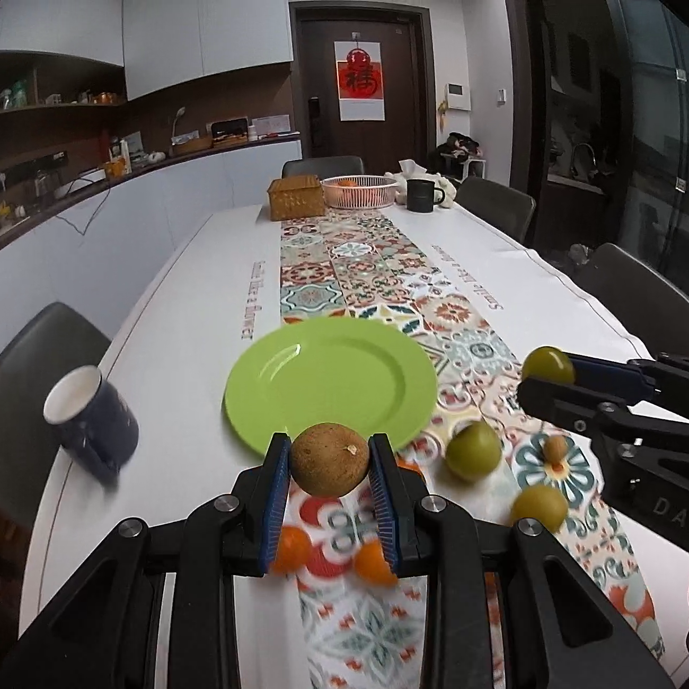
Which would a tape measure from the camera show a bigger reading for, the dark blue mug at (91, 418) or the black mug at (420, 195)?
the black mug
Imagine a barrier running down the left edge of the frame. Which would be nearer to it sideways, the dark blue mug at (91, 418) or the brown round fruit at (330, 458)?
the dark blue mug
